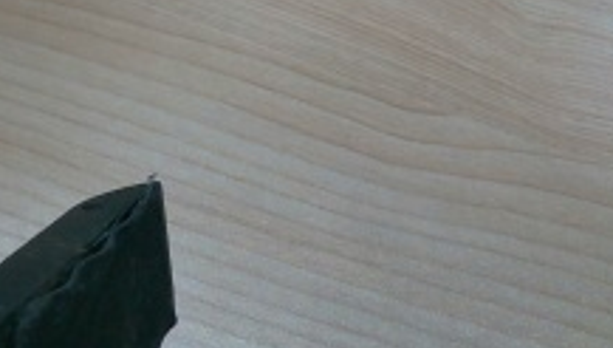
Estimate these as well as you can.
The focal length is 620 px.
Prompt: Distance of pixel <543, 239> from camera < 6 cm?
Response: No

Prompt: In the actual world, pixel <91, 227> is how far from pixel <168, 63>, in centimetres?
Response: Approx. 10.0 cm

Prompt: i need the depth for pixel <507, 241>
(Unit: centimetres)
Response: Approx. 14.6 cm

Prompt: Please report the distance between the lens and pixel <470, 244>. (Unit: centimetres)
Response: Approx. 14.6 cm

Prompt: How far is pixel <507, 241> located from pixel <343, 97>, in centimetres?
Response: Approx. 5.8 cm

